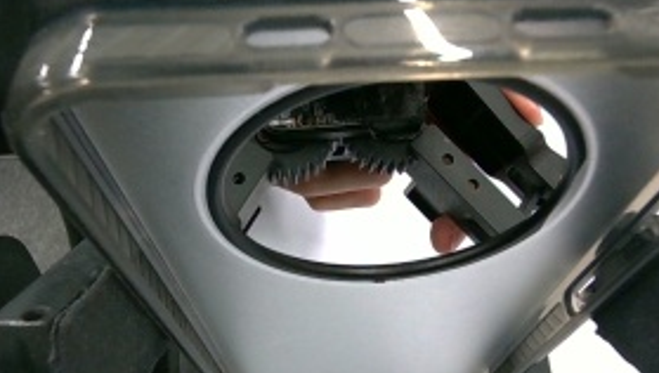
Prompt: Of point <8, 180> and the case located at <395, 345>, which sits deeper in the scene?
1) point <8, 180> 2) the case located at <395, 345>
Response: 1

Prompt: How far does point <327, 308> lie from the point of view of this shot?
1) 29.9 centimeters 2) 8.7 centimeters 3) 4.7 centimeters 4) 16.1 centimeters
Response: 2

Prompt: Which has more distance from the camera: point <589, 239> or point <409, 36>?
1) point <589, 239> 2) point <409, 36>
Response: 1

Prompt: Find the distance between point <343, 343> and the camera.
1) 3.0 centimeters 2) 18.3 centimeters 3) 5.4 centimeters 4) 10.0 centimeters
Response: 4

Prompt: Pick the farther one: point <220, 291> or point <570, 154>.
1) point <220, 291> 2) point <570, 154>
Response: 1

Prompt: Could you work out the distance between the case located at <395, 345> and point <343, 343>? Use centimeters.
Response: 1.1 centimeters

